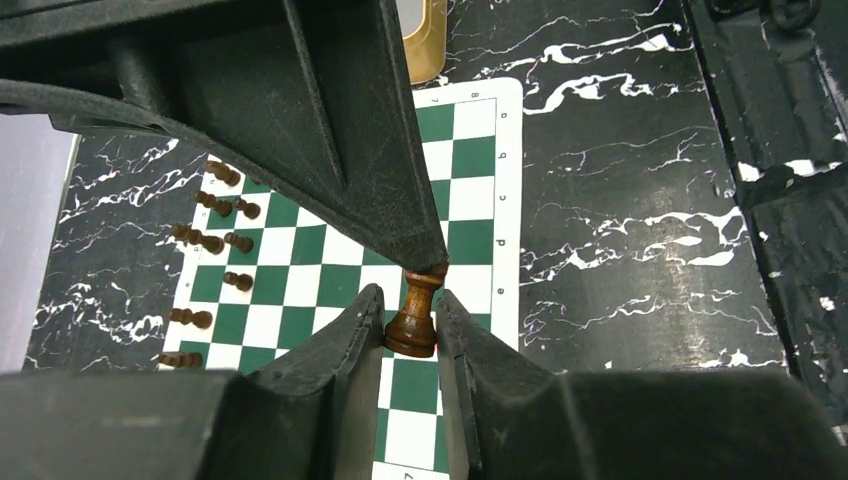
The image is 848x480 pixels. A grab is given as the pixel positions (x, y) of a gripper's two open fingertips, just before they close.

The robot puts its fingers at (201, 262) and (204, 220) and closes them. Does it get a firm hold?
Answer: Yes

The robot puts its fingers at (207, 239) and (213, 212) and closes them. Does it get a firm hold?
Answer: No

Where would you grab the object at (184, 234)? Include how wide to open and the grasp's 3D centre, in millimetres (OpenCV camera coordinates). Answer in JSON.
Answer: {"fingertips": [[194, 260], [208, 221]], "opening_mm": 40, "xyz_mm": [-204, -3, 409]}

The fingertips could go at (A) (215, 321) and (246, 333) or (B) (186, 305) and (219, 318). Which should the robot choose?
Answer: B

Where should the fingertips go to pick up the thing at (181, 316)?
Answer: [[188, 349], [208, 289]]

